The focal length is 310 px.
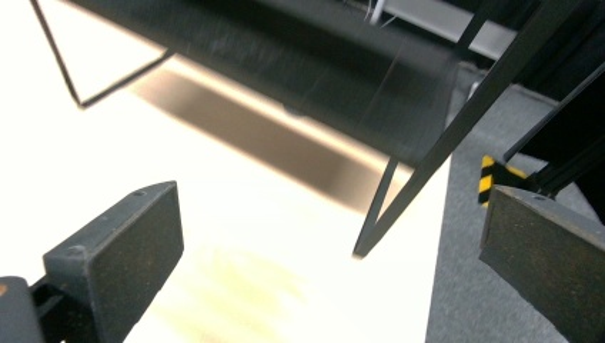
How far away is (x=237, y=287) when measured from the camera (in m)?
0.321

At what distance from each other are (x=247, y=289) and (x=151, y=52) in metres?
0.437

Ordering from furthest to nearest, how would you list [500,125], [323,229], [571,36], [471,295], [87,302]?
[500,125] → [571,36] → [471,295] → [323,229] → [87,302]

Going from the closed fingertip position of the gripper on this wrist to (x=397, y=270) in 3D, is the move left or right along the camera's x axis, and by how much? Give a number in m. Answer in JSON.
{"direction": "right", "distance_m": 0.105}

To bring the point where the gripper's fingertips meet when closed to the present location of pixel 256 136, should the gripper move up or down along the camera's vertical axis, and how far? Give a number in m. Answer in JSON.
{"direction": "up", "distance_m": 0.058}

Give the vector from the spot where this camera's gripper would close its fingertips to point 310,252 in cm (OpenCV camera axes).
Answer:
(0.1, 8.8, 25.1)

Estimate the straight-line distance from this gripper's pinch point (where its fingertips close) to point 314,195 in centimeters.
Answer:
30.5

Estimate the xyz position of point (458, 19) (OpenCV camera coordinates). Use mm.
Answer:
(858, -830, 1685)

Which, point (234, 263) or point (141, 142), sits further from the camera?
point (141, 142)

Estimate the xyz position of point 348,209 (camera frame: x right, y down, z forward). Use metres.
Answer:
(0.062, 0.051, 0.413)

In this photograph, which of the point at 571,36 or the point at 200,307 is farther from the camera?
the point at 571,36

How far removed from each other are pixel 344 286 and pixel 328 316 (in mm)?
38

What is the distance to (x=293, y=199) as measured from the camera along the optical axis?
0.405 metres

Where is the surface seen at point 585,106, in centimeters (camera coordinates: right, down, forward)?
(96.9, -22.1, 105.3)

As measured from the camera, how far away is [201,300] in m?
0.306

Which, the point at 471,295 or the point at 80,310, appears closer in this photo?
the point at 80,310

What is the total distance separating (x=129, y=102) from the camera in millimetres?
445

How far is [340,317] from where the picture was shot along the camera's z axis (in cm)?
32.4

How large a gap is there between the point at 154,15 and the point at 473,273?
129.1cm

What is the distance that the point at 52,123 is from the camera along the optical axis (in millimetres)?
395

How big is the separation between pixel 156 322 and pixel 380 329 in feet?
0.729

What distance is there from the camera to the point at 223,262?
0.334 m

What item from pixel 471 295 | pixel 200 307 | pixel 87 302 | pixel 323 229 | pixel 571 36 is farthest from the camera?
pixel 571 36

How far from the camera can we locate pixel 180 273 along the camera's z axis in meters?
0.317

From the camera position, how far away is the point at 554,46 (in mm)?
1591

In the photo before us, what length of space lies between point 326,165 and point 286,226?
0.398ft

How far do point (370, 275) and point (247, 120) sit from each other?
282 mm
